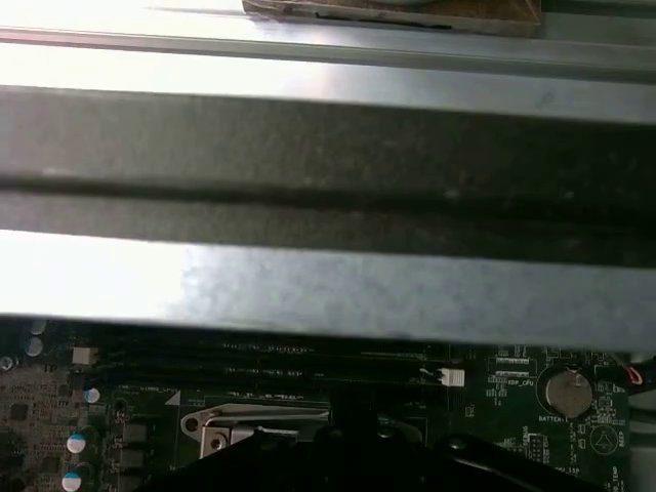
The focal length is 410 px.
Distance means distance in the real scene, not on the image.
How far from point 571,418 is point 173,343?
0.175m

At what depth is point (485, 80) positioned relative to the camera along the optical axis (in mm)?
218

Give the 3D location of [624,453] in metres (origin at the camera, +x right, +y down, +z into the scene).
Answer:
(0.130, 0.088, 0.175)

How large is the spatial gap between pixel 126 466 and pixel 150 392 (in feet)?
0.098

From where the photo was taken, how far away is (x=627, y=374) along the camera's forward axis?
0.175m

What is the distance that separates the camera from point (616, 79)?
8.63 inches

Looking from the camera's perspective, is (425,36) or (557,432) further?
(425,36)

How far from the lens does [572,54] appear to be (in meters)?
0.220

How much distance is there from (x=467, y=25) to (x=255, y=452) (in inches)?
8.99

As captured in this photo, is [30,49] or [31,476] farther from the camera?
[30,49]

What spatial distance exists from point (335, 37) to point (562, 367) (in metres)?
0.199

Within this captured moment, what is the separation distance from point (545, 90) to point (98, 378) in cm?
26.0

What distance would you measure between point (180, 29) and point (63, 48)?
0.211 ft

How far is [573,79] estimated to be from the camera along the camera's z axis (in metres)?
0.219

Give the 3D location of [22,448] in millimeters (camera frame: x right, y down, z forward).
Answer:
(-129, 84, 171)

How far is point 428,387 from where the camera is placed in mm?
174

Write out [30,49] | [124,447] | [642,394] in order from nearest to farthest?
[124,447] < [642,394] < [30,49]

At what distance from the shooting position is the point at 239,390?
0.175 m

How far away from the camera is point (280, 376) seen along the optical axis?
17.5 centimetres

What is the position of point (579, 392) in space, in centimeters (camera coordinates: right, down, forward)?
(10.8, 6.0, 17.2)

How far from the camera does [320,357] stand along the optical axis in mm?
175

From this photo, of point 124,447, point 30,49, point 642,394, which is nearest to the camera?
point 124,447
